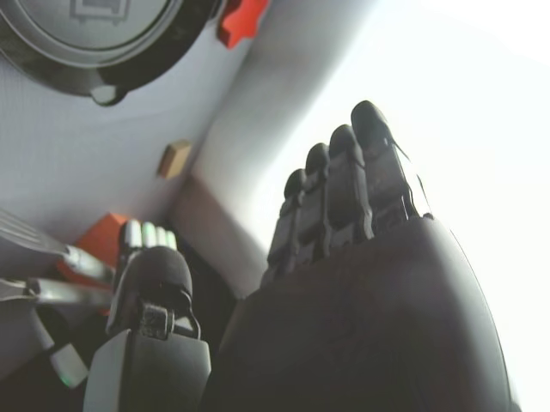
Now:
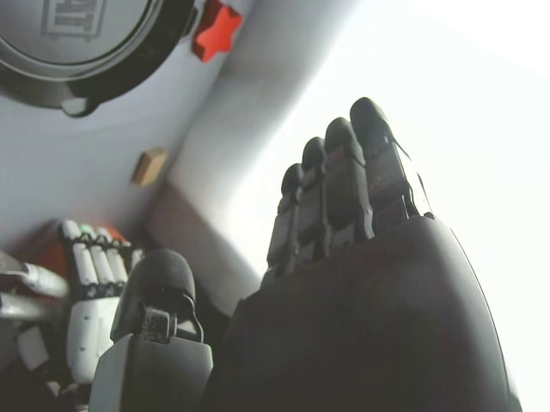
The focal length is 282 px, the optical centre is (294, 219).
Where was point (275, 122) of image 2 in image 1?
[300, 110]
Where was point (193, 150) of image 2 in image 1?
[217, 142]
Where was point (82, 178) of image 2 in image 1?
[110, 170]
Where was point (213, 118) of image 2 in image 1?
[237, 109]
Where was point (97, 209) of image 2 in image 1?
[124, 202]
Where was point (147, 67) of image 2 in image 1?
[174, 53]
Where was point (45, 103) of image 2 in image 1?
[75, 90]
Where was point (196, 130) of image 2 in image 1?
[219, 121]
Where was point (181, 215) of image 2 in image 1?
[205, 208]
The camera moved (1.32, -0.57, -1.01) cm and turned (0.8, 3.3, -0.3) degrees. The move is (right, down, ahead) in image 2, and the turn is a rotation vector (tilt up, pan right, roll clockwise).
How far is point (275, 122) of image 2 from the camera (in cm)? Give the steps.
Match in image 1: (300, 110)
Lens distortion: small
Corrected for the turn = (300, 110) rotated by (-0.8, -3.3, 0.3) degrees = (284, 114)
Parallax in x = 284 - 275 = 9 px, too small to triangulate
Depth ~ 39.0 cm
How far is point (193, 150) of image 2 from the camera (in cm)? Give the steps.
Match in image 1: (217, 142)
Lens distortion: small
Corrected for the turn = (217, 142) rotated by (-0.8, -3.3, 0.3) degrees = (200, 144)
Parallax in x = 200 - 193 = 7 px, too small to triangulate
Depth ~ 44.0 cm
